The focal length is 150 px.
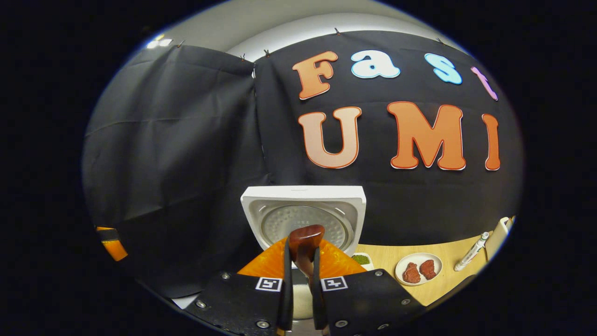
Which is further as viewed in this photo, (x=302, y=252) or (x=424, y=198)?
(x=424, y=198)

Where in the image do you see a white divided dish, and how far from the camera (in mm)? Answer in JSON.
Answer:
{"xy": [361, 260], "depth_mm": 448}

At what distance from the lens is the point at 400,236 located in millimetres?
550

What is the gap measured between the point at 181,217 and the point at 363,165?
0.83 metres

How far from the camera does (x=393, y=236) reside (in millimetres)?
574

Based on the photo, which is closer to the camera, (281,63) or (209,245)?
(209,245)

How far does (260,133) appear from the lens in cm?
89.7

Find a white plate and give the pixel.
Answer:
[418, 268]

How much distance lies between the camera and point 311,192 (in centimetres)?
24.8

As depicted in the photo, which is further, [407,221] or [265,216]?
[407,221]

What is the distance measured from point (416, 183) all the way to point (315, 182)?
0.50m

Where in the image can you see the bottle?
(471, 253)

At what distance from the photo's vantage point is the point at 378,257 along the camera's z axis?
450mm

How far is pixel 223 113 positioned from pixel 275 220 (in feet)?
2.29

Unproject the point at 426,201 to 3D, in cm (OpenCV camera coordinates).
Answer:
(54.8, 14.8, 47.1)

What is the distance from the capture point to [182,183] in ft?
1.58

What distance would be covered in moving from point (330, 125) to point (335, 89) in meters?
0.21

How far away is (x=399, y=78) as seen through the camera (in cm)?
43.3

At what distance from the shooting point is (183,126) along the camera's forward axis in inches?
18.94

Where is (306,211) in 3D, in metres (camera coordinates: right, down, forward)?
(0.011, 0.083, 0.267)
